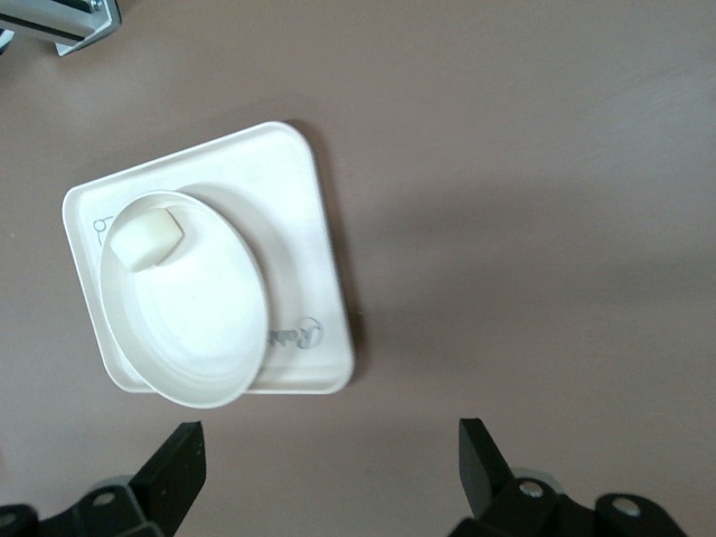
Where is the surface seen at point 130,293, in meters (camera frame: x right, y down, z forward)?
(-0.239, 0.024, 0.447)

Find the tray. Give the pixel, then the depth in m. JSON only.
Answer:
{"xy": [301, 212], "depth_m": 0.341}

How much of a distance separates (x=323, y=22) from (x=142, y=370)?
361 millimetres

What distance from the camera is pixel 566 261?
275 mm

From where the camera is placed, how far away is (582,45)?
0.815 feet

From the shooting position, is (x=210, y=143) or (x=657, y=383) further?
(x=210, y=143)

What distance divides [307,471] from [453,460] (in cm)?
14.2

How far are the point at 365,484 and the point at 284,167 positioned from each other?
0.909 ft

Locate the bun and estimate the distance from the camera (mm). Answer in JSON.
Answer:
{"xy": [145, 238], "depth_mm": 392}

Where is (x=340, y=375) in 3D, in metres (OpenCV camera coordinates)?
(-0.017, 0.086, 0.354)

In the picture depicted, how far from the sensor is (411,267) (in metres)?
0.32

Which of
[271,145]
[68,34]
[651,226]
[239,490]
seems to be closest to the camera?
[651,226]

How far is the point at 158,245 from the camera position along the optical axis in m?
0.40

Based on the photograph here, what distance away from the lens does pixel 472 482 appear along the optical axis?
0.428 feet

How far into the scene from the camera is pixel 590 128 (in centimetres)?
25.5

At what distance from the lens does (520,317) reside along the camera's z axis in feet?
0.96

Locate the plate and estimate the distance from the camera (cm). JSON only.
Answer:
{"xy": [190, 331], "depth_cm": 42.0}

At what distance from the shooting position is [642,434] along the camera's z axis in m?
0.28

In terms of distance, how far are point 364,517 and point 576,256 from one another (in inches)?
11.27

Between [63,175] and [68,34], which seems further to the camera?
[63,175]
